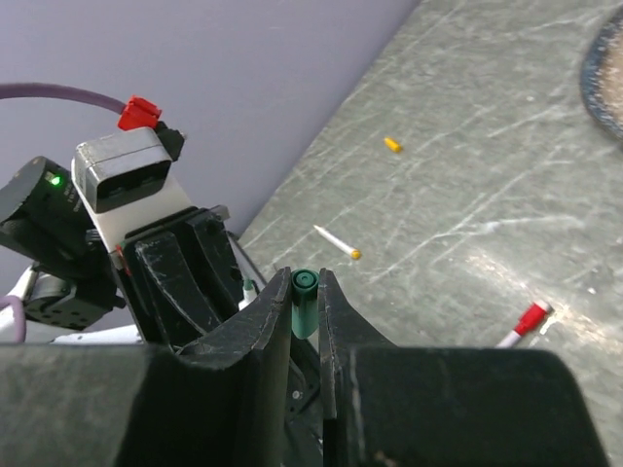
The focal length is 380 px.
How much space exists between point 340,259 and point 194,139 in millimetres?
325

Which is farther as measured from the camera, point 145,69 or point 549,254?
point 145,69

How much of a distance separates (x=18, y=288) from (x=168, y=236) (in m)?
0.19

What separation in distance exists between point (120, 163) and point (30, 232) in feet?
0.37

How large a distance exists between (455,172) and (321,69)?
348 millimetres

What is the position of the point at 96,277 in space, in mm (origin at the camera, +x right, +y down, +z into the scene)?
(-178, 37, 304)

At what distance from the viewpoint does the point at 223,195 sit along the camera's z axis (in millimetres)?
723

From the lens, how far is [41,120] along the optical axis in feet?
1.73

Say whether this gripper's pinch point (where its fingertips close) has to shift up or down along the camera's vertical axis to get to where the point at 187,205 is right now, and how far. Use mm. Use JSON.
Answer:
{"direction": "up", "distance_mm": 35}

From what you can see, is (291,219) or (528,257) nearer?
(528,257)

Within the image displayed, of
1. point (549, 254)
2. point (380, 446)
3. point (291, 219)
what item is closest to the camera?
point (380, 446)

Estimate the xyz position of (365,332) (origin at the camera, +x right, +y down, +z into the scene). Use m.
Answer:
(0.010, 0.022, 0.085)

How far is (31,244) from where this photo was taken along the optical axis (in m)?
0.25

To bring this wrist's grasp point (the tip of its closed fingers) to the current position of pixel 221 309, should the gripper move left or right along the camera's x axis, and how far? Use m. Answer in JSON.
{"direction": "left", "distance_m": 0.055}

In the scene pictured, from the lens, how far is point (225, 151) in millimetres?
686

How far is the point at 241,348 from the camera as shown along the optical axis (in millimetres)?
75

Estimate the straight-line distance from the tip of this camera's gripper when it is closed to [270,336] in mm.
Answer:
63

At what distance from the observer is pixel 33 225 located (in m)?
0.25

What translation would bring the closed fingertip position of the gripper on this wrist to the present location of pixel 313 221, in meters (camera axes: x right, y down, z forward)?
(-0.003, -0.036, 0.485)

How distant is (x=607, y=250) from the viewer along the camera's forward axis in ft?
1.18

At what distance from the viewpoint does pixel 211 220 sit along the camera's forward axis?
0.24 meters

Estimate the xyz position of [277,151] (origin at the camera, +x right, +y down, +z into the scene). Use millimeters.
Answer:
(-79, -155, 737)

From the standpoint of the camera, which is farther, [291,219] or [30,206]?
[291,219]

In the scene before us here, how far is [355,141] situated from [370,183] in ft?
0.34

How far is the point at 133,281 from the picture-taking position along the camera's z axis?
0.723 ft

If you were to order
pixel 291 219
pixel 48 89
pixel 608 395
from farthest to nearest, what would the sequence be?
pixel 291 219, pixel 608 395, pixel 48 89

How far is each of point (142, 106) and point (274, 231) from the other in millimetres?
477
